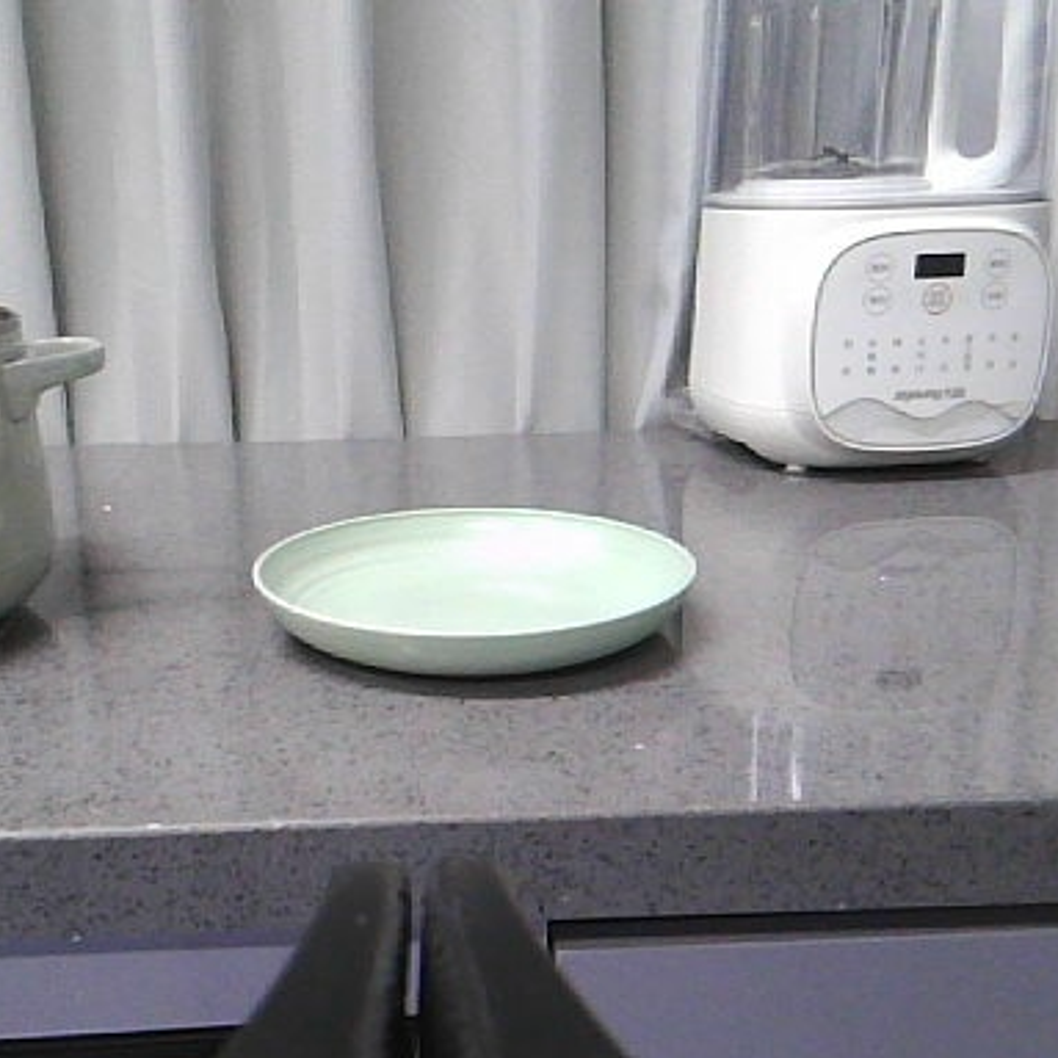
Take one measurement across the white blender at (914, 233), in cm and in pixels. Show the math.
Physical size ≈ 20.9 cm
Opposite edges: (701, 232), (1044, 235)
Size in the image = sqrt((1044 - 701)^2 + (235 - 232)^2) = 343 px
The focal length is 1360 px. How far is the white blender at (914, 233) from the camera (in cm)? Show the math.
Distance = focal length * physical size / size in the image = 1360 * 20.9 / 343 = 82.9 cm
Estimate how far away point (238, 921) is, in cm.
44.7
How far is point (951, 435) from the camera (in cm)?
84.6
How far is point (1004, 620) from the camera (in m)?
0.61
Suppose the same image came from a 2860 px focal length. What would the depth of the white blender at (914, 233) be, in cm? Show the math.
Distance = focal length * physical size / size in the image = 2860 * 20.9 / 343 = 174.3 cm
